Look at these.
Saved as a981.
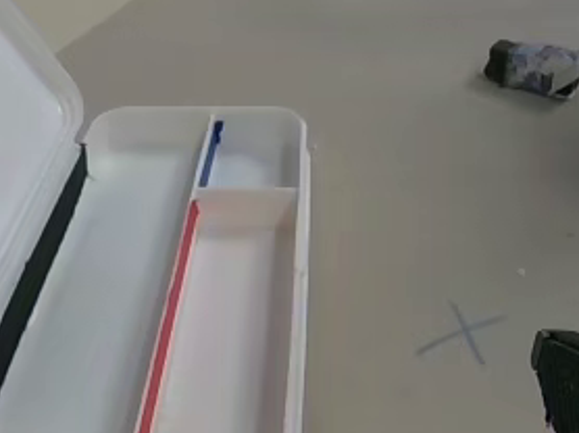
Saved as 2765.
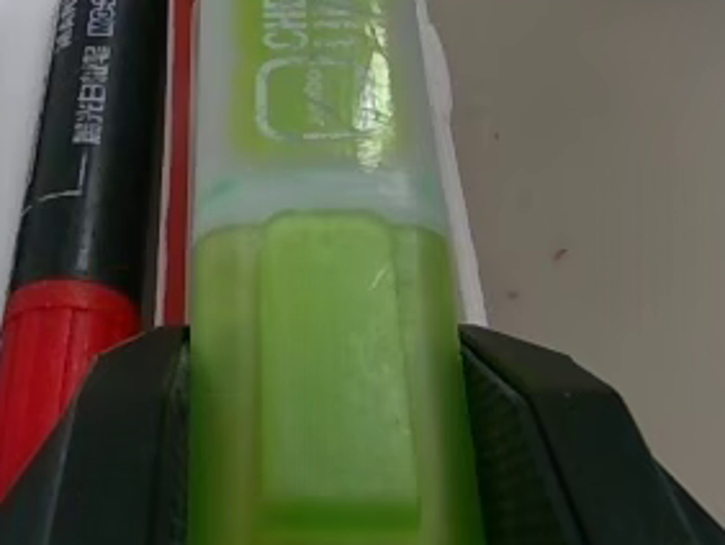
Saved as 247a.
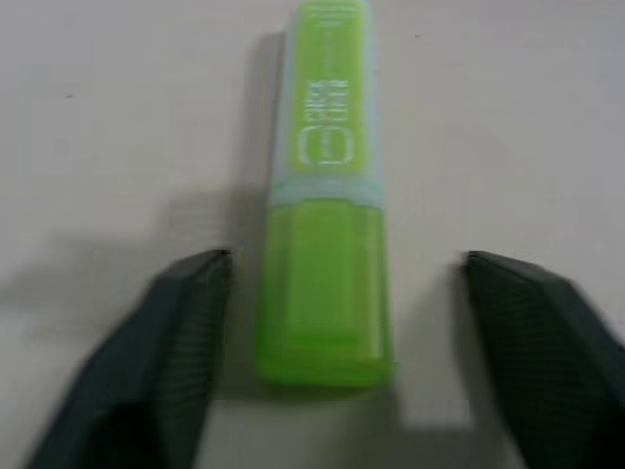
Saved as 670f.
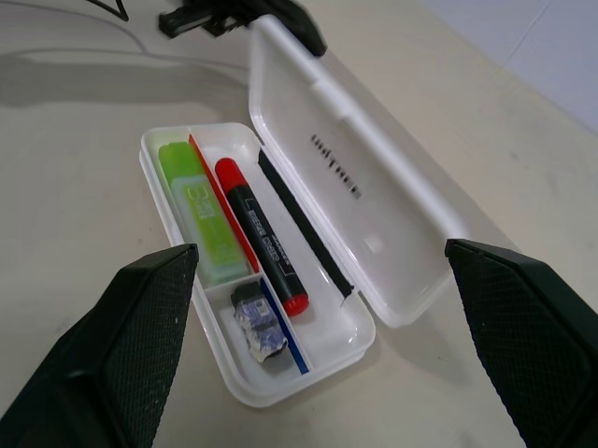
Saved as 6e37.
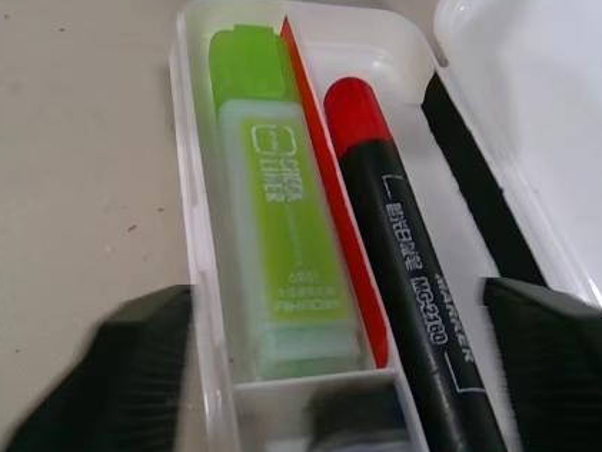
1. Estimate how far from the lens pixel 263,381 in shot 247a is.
approx. 92 mm
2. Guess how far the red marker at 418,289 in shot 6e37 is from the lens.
approx. 139 mm
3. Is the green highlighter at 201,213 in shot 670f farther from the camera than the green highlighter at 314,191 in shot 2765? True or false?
true
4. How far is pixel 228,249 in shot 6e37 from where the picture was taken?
approx. 139 mm
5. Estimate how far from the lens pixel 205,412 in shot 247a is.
approx. 82 mm
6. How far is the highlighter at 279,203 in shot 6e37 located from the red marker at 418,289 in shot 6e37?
approx. 41 mm
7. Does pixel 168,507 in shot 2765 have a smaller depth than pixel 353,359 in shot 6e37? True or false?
true
